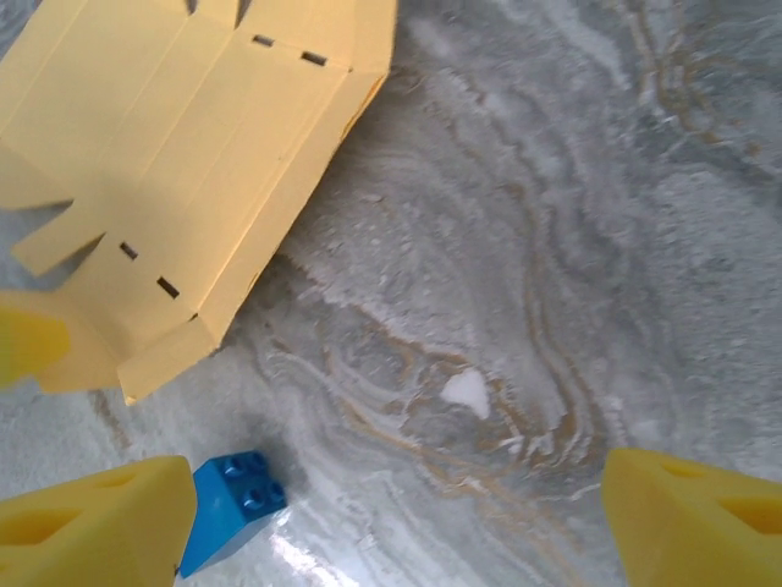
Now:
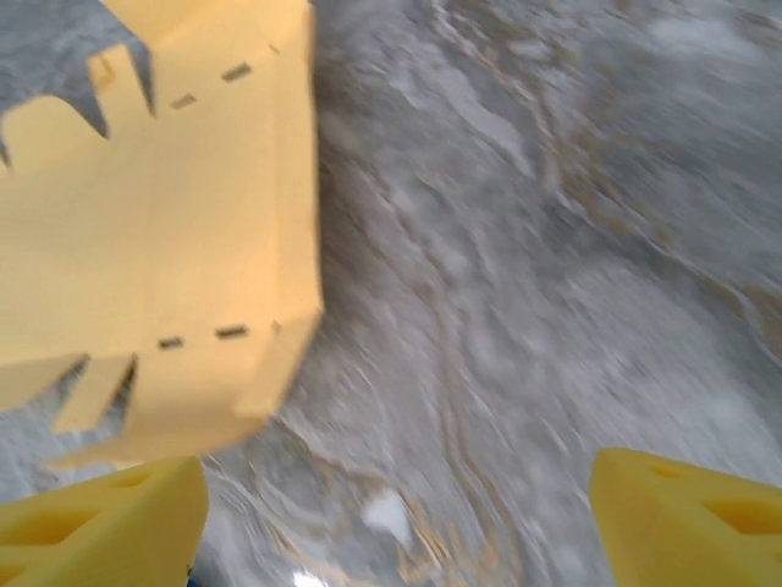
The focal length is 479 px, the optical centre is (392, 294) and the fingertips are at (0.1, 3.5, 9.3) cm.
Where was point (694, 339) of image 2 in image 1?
[775, 238]
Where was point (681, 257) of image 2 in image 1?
[768, 167]
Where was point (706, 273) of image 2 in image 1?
out of view
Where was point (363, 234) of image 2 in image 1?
[452, 134]
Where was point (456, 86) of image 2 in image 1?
[556, 4]
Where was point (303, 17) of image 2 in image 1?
out of view
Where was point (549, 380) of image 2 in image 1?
[633, 271]
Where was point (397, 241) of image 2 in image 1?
[488, 142]
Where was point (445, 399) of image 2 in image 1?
[530, 287]
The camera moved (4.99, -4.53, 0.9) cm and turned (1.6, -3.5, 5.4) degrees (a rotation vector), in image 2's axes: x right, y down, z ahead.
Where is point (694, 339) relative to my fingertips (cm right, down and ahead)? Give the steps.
Match in image 1: (775, 238)
Lens distortion: small
Without the rotation = (775, 238) rotated by (-1.6, 3.5, -5.4) degrees = (817, 210)
Disparity in y = 210 - 339 = -129 px
Pixels from centre = 210 - 294 = -84 px
Depth = (focal length * move down - pixels from centre * move ahead) / disparity = (479 * (-4.53) - (-84) * 0.9) / (-129) = (-2169.87 - (-75.6)) / (-129) = -2094.27 / (-129) = 16.2 cm
Right of the camera = (x - centre x) * depth / focal length = (694 - 392) * 16.2 / 479 = 10.2 cm
Down from the camera = (y - centre y) * depth / focal length = (339 - 294) * 16.2 / 479 = 1.5 cm
Offset = (right, down, depth) - fingertips = (10.2, 1.5, 16.2) - (0.1, 3.5, 9.3) = (10.1, -2.0, 6.9) cm
Would the fingertips close on that exact spot? no
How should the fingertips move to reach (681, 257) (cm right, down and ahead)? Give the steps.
Match in image 1: (768, 167)
Lens distortion: small
Without the rotation = (768, 167) rotated by (-1.6, 3.5, -5.4) degrees = (800, 138)
Disparity in x = 800 - 681 = 119 px
Pixels from centre = 800 - 392 = 408 px
Depth = (focal length * move right - pixels from centre * move ahead) / disparity = (479 * 4.99 - 408 * 0.9) / 119 = (2390.21 - 367.2) / 119 = 2023.01 / 119 = 17.0 cm
Right of the camera = (x - centre x) * depth / focal length = (681 - 392) * 17.0 / 479 = 10.3 cm
Down from the camera = (y - centre y) * depth / focal length = (257 - 294) * 17.0 / 479 = -1.3 cm
Offset = (right, down, depth) - fingertips = (10.3, -1.3, 17.0) - (0.1, 3.5, 9.3) = (10.2, -4.8, 7.7) cm
Would the fingertips close on that exact spot? no
